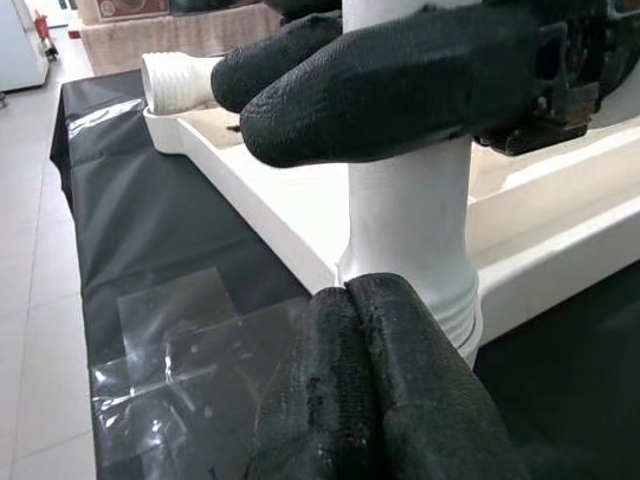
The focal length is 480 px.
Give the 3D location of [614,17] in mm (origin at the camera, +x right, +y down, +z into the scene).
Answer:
(58, -44, 93)

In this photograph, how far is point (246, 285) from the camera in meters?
0.260

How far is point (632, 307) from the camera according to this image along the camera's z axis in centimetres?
21.9

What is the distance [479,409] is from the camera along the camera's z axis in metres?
0.060

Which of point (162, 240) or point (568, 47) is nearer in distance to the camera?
point (568, 47)

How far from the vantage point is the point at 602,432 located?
0.169 metres

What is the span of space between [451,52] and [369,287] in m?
0.043

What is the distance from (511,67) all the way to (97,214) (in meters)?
0.313

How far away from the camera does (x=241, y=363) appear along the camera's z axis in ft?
0.700

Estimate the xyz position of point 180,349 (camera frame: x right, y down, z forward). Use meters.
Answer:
(-0.065, 0.052, 0.224)

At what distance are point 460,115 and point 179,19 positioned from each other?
48.45 inches

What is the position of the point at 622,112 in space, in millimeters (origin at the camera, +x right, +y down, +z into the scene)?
(67, -28, 105)

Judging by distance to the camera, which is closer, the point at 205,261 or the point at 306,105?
the point at 306,105

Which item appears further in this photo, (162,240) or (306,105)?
(162,240)

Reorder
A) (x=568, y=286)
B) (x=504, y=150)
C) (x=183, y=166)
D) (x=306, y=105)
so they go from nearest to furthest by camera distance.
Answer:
(x=306, y=105)
(x=504, y=150)
(x=568, y=286)
(x=183, y=166)

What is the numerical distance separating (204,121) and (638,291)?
30.8 centimetres

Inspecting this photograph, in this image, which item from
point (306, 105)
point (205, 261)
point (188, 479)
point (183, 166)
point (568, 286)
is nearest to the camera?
point (306, 105)

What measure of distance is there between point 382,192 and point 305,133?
0.150 feet

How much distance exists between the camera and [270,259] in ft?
0.914

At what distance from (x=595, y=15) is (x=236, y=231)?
9.47 inches

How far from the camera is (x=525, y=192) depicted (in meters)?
0.209

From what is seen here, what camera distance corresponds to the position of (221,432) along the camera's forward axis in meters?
0.185

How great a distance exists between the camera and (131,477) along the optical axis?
0.173 metres
